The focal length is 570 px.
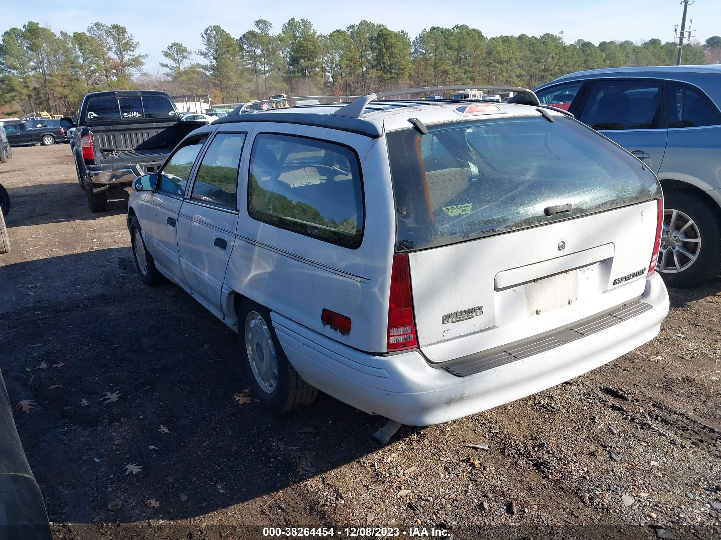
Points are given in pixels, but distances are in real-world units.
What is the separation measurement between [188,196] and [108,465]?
215 centimetres

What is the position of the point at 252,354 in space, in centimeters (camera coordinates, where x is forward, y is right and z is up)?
(376, -72, -56)

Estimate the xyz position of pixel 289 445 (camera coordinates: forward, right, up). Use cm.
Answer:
(328, -41, -102)

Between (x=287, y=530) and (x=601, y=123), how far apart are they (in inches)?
204

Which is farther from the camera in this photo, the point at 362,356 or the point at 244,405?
the point at 244,405

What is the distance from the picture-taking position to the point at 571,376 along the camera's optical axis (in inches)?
117

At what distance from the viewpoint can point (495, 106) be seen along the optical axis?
3240mm

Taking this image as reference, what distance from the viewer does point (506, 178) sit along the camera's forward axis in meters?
2.95

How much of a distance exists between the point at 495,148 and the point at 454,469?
1.79 metres

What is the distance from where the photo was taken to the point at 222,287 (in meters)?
3.88

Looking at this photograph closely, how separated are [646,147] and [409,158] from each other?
3685 mm

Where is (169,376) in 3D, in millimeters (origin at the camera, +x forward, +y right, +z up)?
(4246, -1434, -802)

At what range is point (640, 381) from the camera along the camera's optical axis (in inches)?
147

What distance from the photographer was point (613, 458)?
297 centimetres

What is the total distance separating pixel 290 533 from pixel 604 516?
144 centimetres

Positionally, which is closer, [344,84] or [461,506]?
[461,506]

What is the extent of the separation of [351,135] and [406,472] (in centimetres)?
178

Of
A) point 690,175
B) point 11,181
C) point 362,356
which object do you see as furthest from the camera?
point 11,181

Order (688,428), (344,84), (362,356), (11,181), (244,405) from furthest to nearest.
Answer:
(344,84), (11,181), (244,405), (688,428), (362,356)

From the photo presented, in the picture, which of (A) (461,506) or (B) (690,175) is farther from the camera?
(B) (690,175)

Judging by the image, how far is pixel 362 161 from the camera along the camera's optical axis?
9.00 ft

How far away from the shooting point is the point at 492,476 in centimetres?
290

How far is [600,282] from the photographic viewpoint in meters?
3.12
